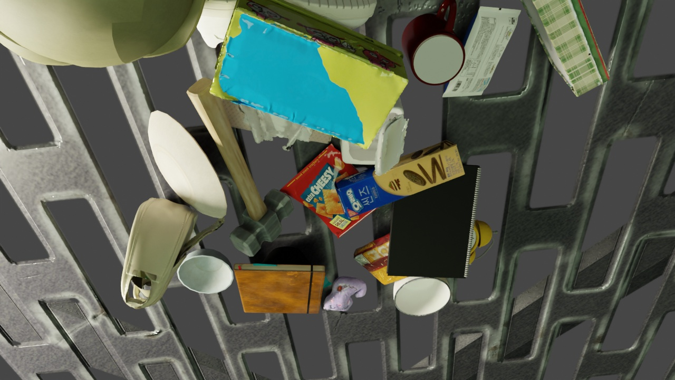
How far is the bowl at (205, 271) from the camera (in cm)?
94.6
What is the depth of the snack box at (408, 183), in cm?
79.5
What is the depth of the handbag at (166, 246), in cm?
78.0
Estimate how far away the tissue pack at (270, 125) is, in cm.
73.5
